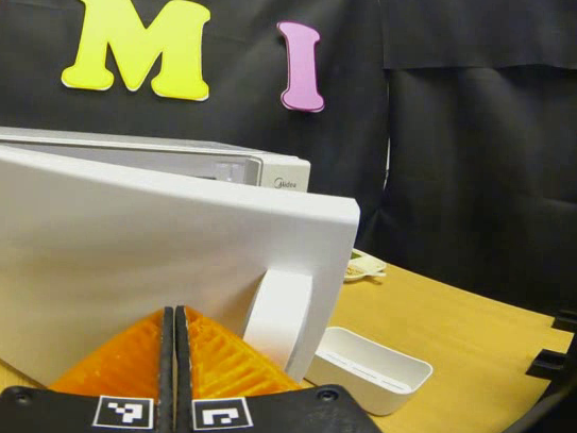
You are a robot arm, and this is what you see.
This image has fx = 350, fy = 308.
range to the surface at column 191, row 246 - 149 mm.
the surface at column 166, row 292 vs the surface at column 196, row 34 nearer camera - The surface at column 166, row 292.
the surface at column 218, row 410-to-surface at column 69, row 344 depth gap - 97 mm.
